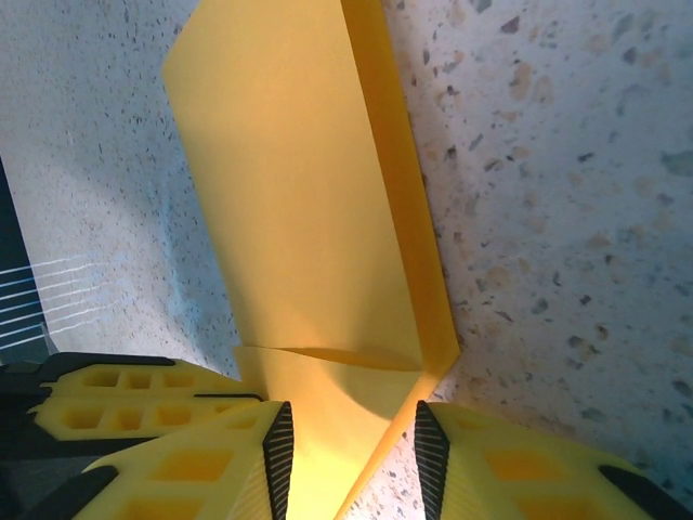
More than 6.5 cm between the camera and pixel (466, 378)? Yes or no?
yes
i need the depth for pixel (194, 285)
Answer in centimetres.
18.2
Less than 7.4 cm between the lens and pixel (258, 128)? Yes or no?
no
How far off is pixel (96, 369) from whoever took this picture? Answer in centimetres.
14.1
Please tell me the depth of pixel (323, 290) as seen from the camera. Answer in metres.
0.104
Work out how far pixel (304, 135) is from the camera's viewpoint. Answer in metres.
0.096
